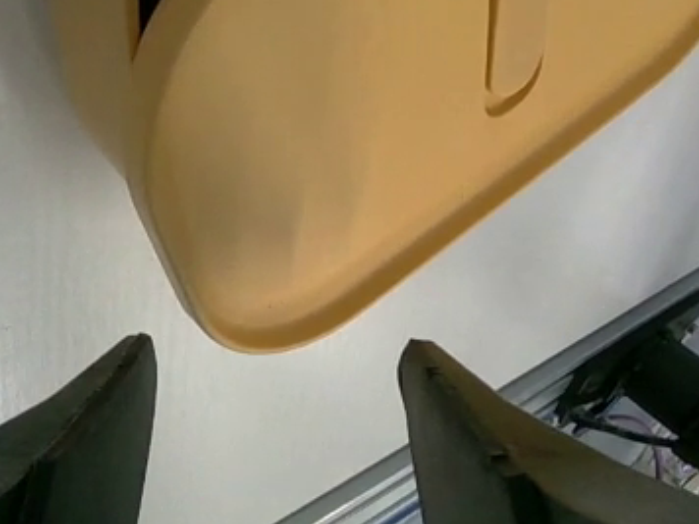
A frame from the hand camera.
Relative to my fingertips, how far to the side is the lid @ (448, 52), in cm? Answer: About 3.3 centimeters to the right.
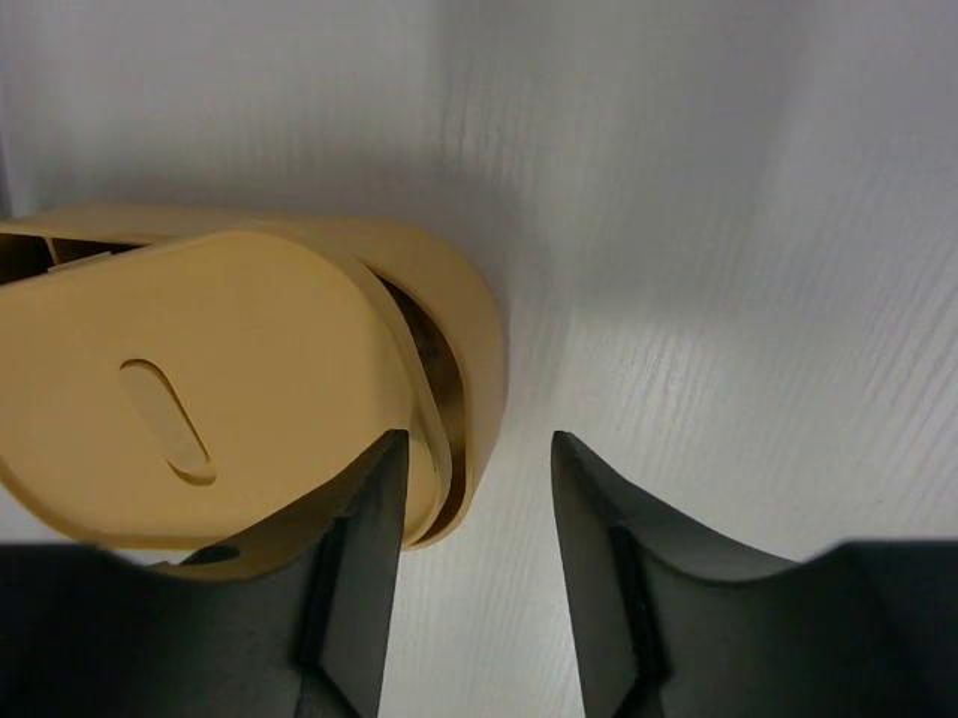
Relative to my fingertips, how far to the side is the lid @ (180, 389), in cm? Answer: About 8.9 centimeters to the left.
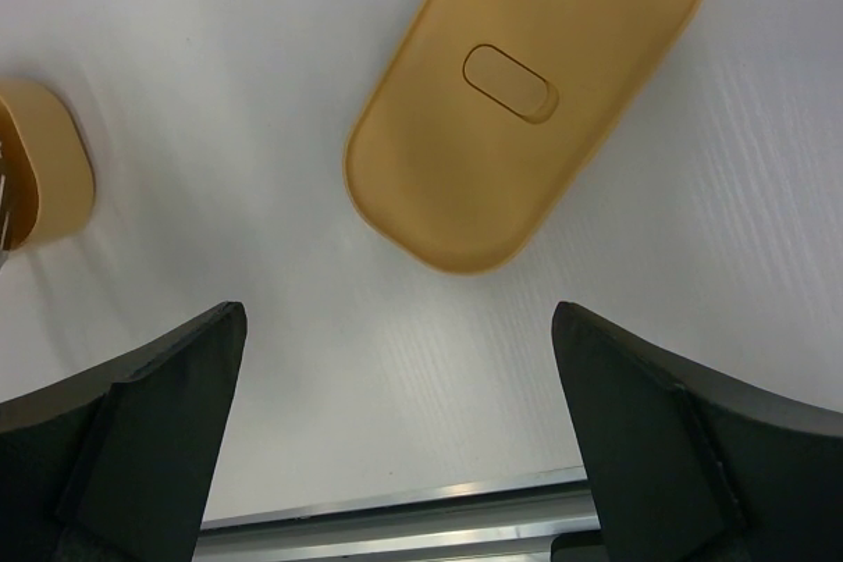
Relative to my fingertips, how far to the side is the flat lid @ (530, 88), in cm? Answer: About 5.9 centimeters to the right.
